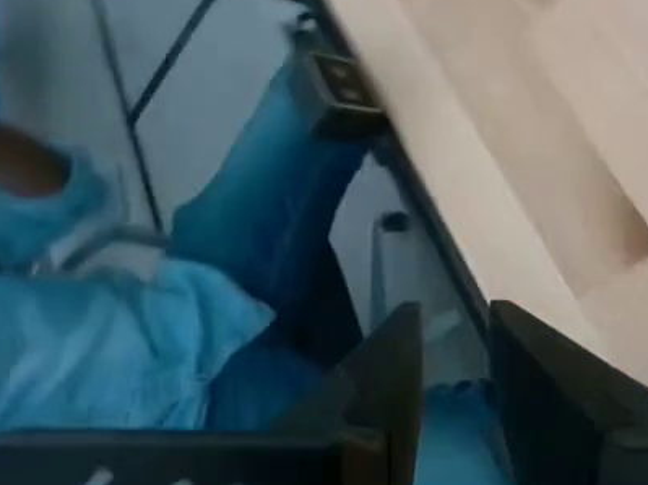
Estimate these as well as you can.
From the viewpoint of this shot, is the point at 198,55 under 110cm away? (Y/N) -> N
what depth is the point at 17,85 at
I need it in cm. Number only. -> 347.8
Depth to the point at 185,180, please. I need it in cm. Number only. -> 213.8
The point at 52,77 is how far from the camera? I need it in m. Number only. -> 3.099
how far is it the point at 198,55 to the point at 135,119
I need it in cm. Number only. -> 54.7
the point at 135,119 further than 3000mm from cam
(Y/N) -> N
